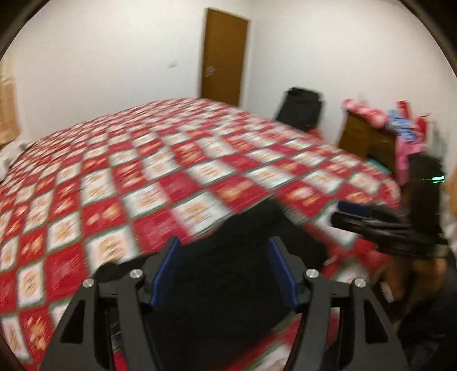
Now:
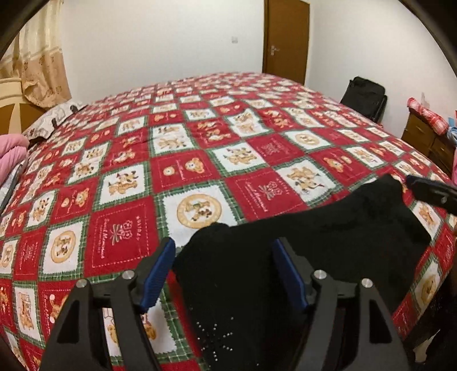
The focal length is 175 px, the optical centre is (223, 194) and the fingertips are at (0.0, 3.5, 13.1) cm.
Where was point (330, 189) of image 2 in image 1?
[219, 218]
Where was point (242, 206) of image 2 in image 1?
[142, 242]
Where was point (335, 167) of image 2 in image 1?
[229, 196]
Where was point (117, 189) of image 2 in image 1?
[60, 236]
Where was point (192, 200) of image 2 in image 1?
[107, 242]
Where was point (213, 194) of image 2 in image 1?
[122, 236]
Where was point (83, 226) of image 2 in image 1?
[41, 267]
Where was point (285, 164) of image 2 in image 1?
[182, 201]
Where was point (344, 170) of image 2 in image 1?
[239, 197]
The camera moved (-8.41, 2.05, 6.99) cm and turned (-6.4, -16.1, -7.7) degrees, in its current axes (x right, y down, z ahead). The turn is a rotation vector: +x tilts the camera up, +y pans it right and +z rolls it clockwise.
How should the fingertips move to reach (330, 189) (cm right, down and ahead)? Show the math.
Match in image 1: (219, 218)
Lens distortion: too large to triangulate
Depth ≈ 22.4 cm
Right of the camera ≈ 15.9 cm
Down from the camera ≈ -0.8 cm
Offset = (right, down, depth) − fingertips = (15.9, -0.8, 22.4) − (0.0, 3.5, 13.1) = (15.9, -4.3, 9.3) cm
Would closing now pinch that exact spot? no
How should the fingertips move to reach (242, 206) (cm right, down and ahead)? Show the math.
Match in image 1: (142, 242)
Lens distortion: too large to triangulate
Depth ≈ 20.6 cm
Right of the camera = (x − centre x) × depth ÷ focal length = (242 − 223) × 20.6 ÷ 175 = 2.2 cm
Down from the camera = (y − centre y) × depth ÷ focal length = (206 − 194) × 20.6 ÷ 175 = 1.4 cm
Offset = (right, down, depth) − fingertips = (2.2, 1.4, 20.6) − (0.0, 3.5, 13.1) = (2.2, -2.1, 7.5) cm
Would closing now pinch that exact spot? no
